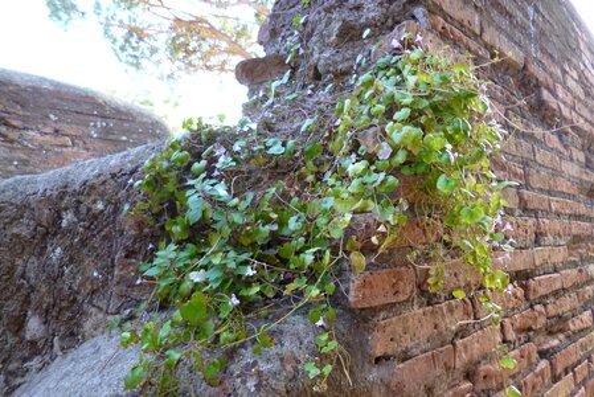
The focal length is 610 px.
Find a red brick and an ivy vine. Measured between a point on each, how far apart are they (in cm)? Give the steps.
Red brick: pixel (418, 327), depth ~ 74.2 cm
Ivy vine: pixel (311, 212), depth ~ 72.0 cm
Difference in the image plane ~ 19.3 cm
Depth difference = 74.2 - 72.0 = 2.2 cm
Distance = sqrt(difference in the image plane**2 + depth difference**2) = sqrt(19.3**2 + 2.2**2) = 19.4 cm
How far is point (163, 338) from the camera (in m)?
0.656
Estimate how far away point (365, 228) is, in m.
0.704
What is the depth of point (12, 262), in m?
0.970
